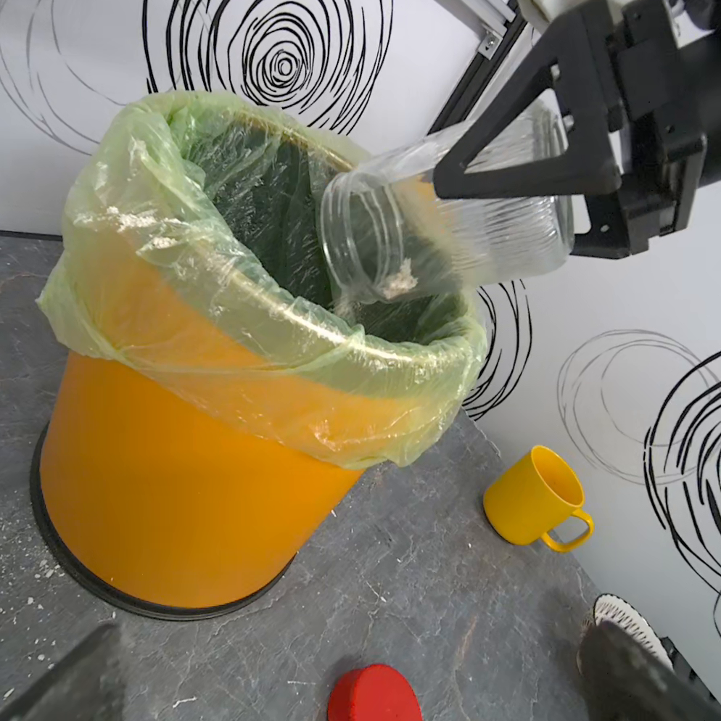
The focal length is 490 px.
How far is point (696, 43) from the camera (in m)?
0.20
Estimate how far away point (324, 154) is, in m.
0.36
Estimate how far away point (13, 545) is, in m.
0.33
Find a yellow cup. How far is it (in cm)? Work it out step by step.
Pixel: (534, 495)
Opposite edges: (505, 539), (577, 478)
Apparent size = sqrt((577 - 505)^2 + (539 - 478)^2) = 94 px
True size ≈ 11.3 cm
Distance from the camera = focal length * true size / apparent size = 490 * 11.3 / 94 = 58.9 cm
